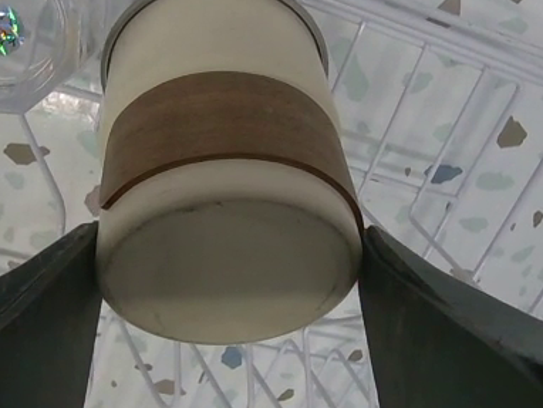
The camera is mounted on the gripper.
[request] What depth does the camera see the point at <20, 132> at?
[reply] approximately 0.242 m
[request] How far is the point at <43, 12> away from the point at <20, 132>?
[reply] approximately 0.127 m
[request] is the point at <68, 26> more distant from the lens than the point at <290, 394>
Write 1 for yes and 0 for no.
[reply] 0
[request] Give the depth of the point at <43, 12> relative to the camera.
[reply] approximately 0.130 m
[request] Let me know the depth of the point at <235, 390>.
[reply] approximately 0.346 m
[request] At what distance from the camera does the point at <148, 320> appear?
[reply] approximately 0.138 m
[request] From the camera, how far is the point at <407, 191>?
[reply] approximately 0.294 m
[request] Distance of the point at <148, 320> relative to the point at <407, 191>?
[reply] approximately 0.189 m
